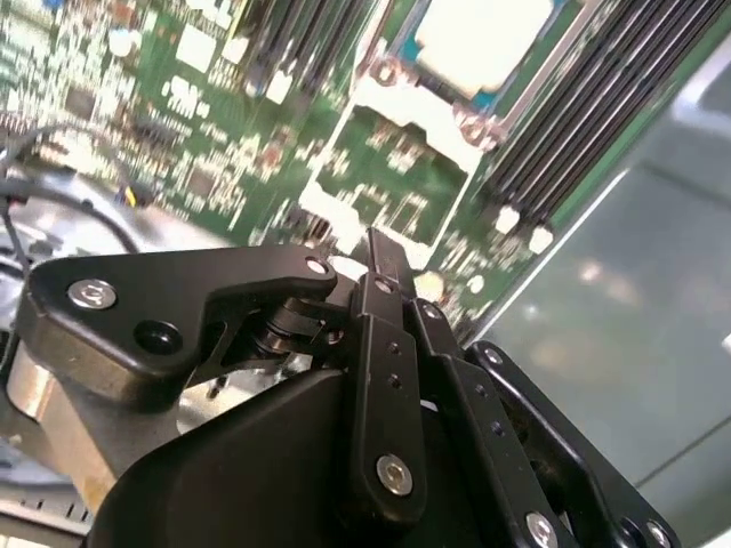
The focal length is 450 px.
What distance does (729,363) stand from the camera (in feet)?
0.421

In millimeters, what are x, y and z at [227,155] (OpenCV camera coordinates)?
(-62, -54, 205)

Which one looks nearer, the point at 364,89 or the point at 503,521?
the point at 503,521

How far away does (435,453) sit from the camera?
8.1 centimetres

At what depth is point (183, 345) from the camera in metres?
0.068

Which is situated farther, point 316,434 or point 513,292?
point 513,292

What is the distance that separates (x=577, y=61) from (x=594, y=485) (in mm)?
170

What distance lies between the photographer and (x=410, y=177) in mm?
212

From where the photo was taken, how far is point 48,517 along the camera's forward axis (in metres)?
0.197

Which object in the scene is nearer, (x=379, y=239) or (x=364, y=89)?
(x=379, y=239)

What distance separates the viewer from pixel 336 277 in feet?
0.371

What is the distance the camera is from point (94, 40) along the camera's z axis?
0.182m

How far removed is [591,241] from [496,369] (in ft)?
0.401

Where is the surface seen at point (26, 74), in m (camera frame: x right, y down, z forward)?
(-0.142, -0.083, 0.188)

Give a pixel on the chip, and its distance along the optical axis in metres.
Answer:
(491, 40), 0.177 metres

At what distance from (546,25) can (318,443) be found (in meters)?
0.185

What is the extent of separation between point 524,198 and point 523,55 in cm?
6.2

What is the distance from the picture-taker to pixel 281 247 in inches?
4.32
